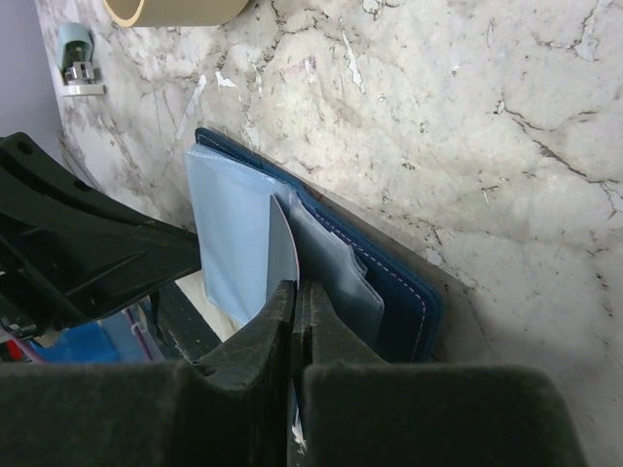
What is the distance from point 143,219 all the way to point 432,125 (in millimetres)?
180

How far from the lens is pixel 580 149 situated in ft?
0.28

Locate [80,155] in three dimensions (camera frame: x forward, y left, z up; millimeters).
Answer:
(546, 297, 101)

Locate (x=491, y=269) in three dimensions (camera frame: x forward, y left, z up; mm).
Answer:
(108, -46, -9)

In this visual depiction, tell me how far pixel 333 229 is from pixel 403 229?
0.03 metres

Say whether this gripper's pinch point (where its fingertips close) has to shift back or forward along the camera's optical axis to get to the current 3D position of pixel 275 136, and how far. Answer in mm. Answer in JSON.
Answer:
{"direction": "forward", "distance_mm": 22}

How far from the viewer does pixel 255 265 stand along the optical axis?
194 mm

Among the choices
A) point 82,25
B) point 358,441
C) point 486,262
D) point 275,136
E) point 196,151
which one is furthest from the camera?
point 82,25

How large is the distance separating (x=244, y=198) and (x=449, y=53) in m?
0.11

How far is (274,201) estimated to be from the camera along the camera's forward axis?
16.9 centimetres

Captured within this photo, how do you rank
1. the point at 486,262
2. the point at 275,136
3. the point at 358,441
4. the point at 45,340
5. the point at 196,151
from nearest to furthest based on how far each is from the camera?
the point at 358,441 → the point at 486,262 → the point at 275,136 → the point at 196,151 → the point at 45,340

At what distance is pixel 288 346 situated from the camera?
0.09 meters

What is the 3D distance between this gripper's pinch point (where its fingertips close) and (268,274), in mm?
41

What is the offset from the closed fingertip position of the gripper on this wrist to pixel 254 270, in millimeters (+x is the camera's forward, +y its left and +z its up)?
(46, 23, 2)

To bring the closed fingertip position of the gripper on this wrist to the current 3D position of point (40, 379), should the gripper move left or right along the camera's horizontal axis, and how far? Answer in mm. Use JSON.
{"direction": "left", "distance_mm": 18}

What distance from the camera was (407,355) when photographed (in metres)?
0.13

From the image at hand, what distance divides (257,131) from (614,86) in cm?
13.4

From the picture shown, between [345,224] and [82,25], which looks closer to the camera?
[345,224]

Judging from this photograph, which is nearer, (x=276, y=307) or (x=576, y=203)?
(x=576, y=203)

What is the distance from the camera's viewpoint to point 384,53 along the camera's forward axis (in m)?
0.12

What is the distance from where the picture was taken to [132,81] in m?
0.30

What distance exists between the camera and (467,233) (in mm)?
111

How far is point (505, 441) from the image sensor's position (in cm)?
3.0

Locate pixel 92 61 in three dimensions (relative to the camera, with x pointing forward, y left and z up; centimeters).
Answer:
(37.3, 19.2, 15.1)

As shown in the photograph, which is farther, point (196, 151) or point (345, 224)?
point (196, 151)

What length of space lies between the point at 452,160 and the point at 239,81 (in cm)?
11.0

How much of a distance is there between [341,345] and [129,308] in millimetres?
516
